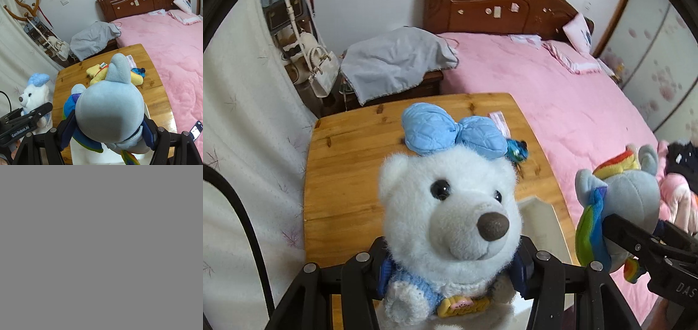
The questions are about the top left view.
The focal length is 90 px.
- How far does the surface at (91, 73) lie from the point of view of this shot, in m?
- around 0.480 m
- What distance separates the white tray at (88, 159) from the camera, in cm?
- around 31.3 cm
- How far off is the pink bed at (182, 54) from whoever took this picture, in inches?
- around 19.9 in
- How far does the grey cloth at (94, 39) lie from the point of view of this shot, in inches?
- around 35.9 in
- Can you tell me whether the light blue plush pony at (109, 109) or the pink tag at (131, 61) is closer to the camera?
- the light blue plush pony
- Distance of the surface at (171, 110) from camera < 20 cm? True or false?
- false
